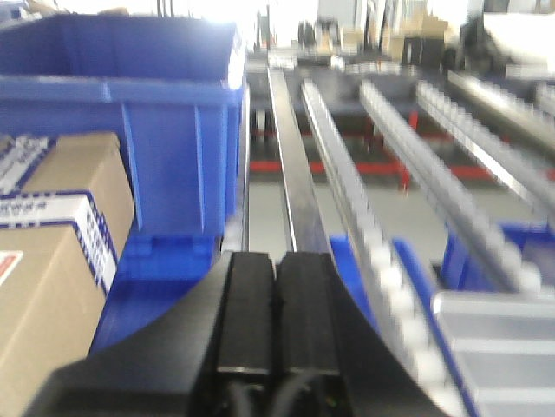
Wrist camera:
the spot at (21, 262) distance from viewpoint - 0.27 m
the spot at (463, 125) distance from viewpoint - 0.85 m
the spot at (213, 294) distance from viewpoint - 0.10 m
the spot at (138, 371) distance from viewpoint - 0.06 m
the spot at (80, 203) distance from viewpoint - 0.32 m
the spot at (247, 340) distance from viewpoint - 0.08 m
